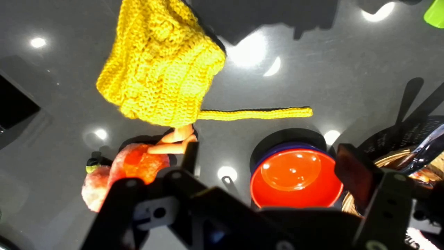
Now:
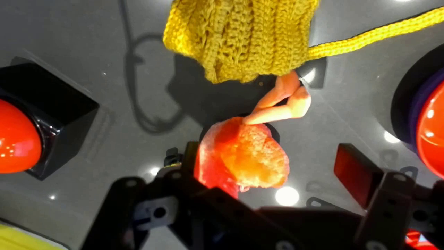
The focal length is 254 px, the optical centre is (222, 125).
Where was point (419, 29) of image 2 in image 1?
[269, 118]
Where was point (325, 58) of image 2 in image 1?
[211, 120]
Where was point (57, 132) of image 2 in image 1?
[0, 133]
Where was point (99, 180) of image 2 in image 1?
[32, 162]
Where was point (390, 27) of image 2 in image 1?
[253, 112]
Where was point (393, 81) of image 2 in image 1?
[253, 143]
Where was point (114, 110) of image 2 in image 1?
[52, 115]
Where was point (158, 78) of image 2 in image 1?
[92, 102]
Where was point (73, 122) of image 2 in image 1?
[15, 125]
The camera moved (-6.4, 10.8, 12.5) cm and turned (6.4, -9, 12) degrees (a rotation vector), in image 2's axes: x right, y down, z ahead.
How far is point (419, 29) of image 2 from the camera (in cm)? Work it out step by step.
In image 1: (269, 118)
Lens distortion: small
Corrected for the turn = (269, 118) rotated by (-6.4, 9, -12) degrees = (312, 132)
Shift in x = 312 - 419 = -107 px
Pixels from centre = 312 - 222 = 90 px
Depth = (focal length * move right - pixels from centre * move ahead) / shift = (254 * (-6.4) - 90 * 12.5) / (-107) = (-1625.6 - 1125) / (-107) = -2750.6 / (-107) = 25.7 cm
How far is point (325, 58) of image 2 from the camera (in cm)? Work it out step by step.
In image 1: (211, 120)
Lens distortion: small
Corrected for the turn = (211, 120) rotated by (-6.4, 9, -12) degrees = (253, 147)
Shift in y = 147 - 58 = 89 px
Pixels from centre = 147 - 125 = 22 px
Depth = (focal length * move down - pixels from centre * move ahead) / shift = (254 * 10.8 - 22 * 12.5) / 89 = (2743.2 - 275) / 89 = 2468.2 / 89 = 27.7 cm
